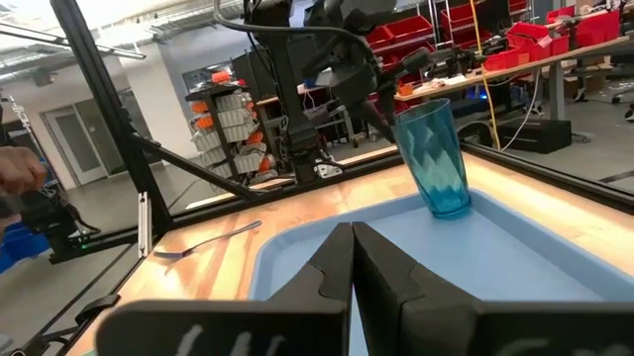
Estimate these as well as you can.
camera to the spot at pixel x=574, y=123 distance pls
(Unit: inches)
115.8 inches.

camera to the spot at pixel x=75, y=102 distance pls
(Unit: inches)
184.3 inches.

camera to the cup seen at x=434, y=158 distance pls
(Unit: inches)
17.0 inches.

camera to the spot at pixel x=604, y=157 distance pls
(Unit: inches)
85.7 inches.

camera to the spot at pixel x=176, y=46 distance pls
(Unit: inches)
191.0 inches.

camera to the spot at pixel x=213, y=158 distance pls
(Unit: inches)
108.9 inches.

